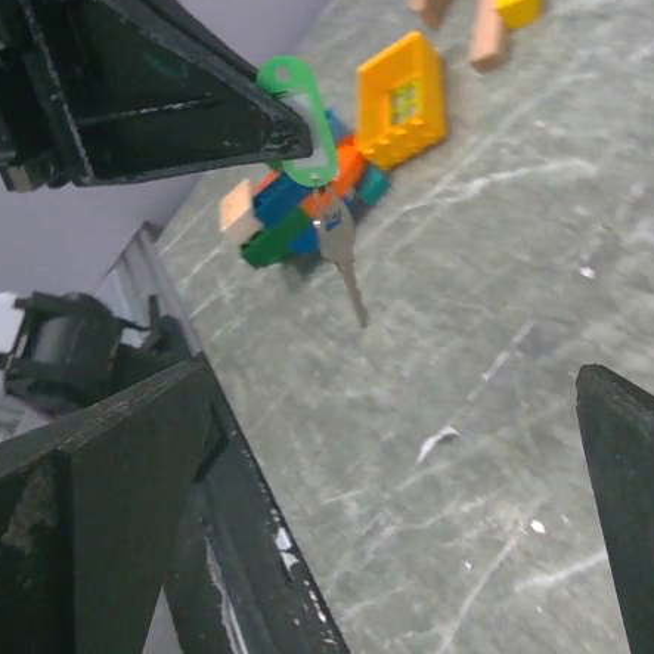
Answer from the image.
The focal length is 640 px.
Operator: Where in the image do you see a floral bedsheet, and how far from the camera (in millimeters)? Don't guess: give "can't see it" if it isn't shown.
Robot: can't see it
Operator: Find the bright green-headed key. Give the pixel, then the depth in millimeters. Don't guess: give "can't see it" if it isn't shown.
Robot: (309,173), 244 millimetres
